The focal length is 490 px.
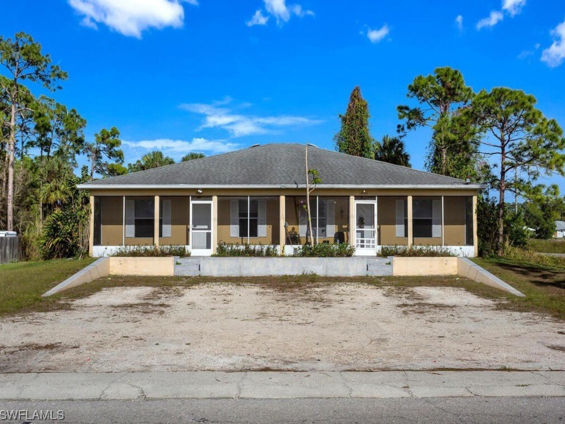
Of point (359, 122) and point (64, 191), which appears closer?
point (64, 191)

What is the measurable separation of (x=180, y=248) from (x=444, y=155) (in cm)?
1944

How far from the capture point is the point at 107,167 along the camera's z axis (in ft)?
141

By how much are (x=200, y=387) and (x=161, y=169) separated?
19.4m

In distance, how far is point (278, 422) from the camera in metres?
4.77

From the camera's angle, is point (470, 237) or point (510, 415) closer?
point (510, 415)

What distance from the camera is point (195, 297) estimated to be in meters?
13.5

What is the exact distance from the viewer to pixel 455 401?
541 centimetres

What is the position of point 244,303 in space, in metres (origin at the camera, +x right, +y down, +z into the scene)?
(-0.98, 2.30, 12.52)

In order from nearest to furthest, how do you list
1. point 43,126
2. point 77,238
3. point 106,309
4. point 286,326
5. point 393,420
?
point 393,420 → point 286,326 → point 106,309 → point 77,238 → point 43,126

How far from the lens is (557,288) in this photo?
14532mm

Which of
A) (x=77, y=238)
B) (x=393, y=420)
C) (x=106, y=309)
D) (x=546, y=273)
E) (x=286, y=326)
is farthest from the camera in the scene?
(x=77, y=238)

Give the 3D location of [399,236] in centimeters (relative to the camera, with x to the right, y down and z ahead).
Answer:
(538, 114, 2266)

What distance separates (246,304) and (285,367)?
5.72m

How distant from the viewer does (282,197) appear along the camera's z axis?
20938 mm

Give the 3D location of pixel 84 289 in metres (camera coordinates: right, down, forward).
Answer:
(-5.87, 2.28, 14.60)

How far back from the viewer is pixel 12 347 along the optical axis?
7.67m

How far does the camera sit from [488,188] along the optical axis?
24.3m

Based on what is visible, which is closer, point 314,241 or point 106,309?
point 106,309

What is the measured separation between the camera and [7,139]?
3289cm

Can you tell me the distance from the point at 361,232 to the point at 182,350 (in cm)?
1535

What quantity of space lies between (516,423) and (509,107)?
67.4 feet

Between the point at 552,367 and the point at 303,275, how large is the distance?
11.9 metres
